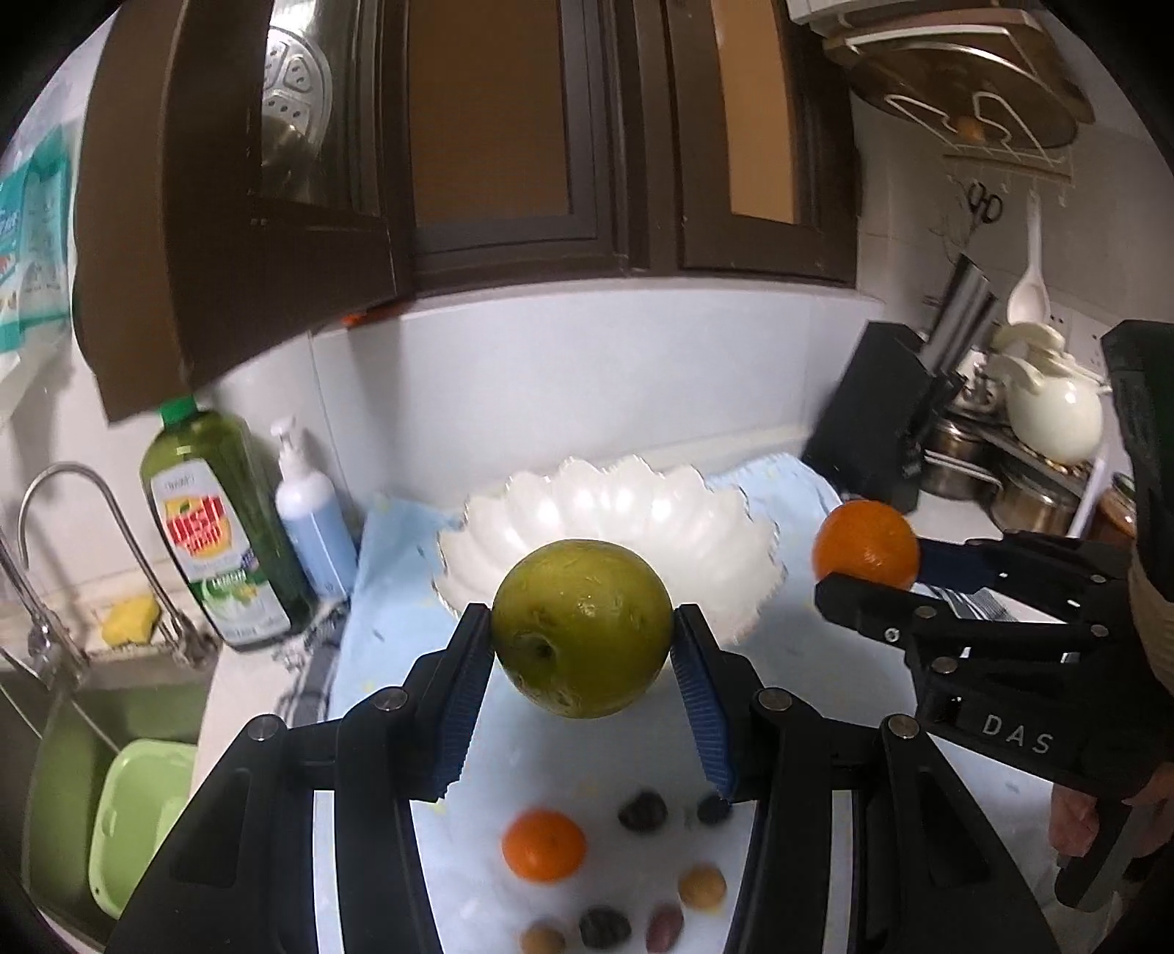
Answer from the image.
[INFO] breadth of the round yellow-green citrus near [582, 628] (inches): 1.7
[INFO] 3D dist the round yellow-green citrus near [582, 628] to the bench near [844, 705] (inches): 11.4
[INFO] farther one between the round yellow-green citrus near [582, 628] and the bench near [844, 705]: bench
